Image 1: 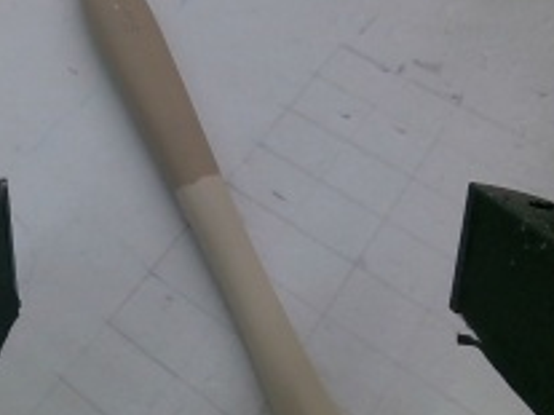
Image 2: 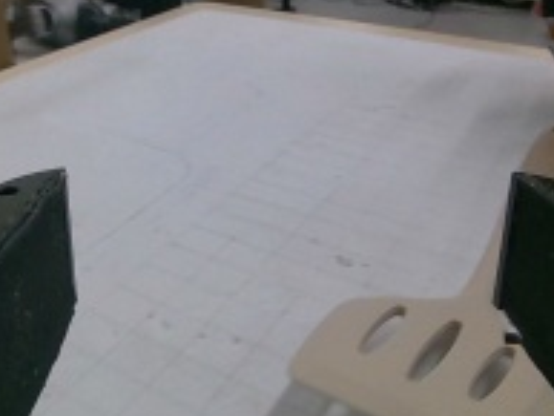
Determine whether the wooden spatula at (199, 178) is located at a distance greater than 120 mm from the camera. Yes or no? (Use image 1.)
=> yes
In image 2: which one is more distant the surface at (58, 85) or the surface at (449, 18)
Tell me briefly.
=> Farther: the surface at (449, 18)
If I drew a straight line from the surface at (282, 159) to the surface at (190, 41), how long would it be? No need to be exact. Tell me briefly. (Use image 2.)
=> Just about 264 mm.
